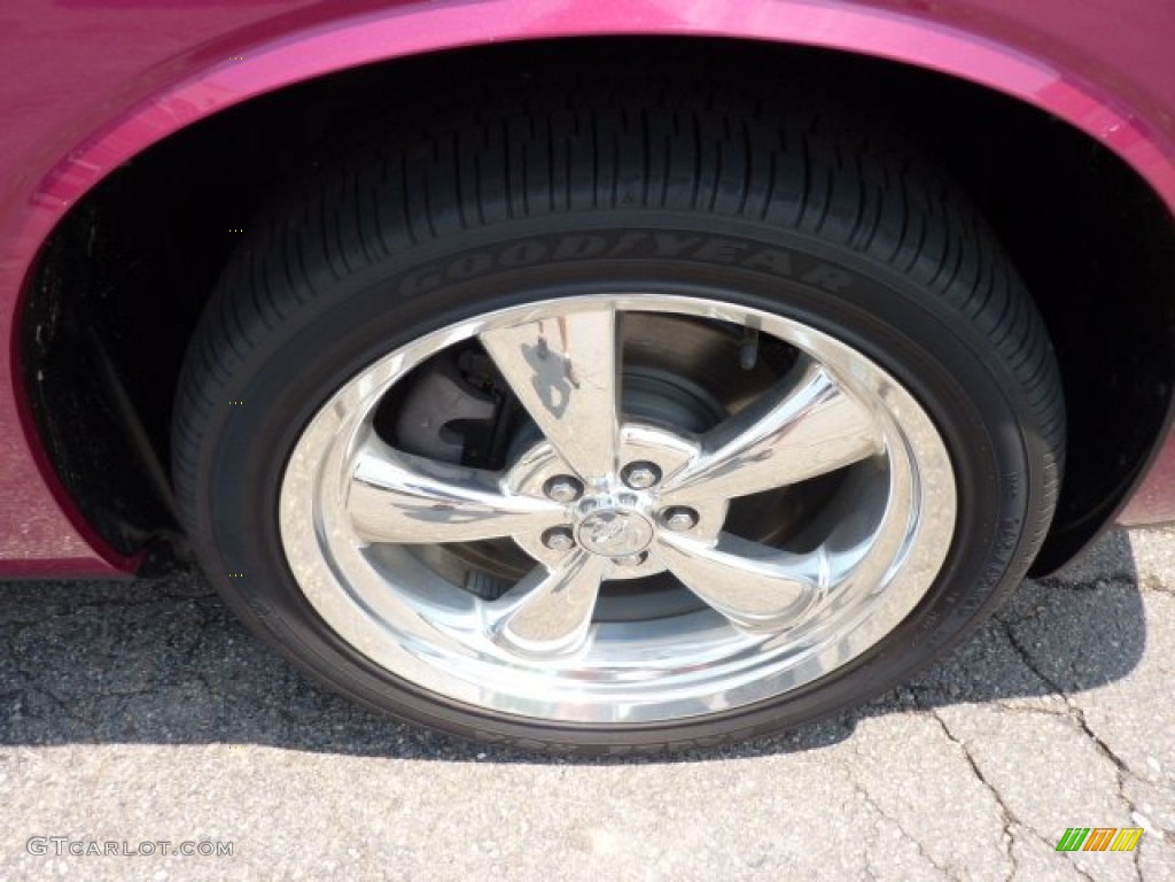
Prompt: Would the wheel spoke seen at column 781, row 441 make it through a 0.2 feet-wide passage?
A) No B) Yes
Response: A

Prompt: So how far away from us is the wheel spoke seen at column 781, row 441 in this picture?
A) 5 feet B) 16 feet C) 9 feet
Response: A

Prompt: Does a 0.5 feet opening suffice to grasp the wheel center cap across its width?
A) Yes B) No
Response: A

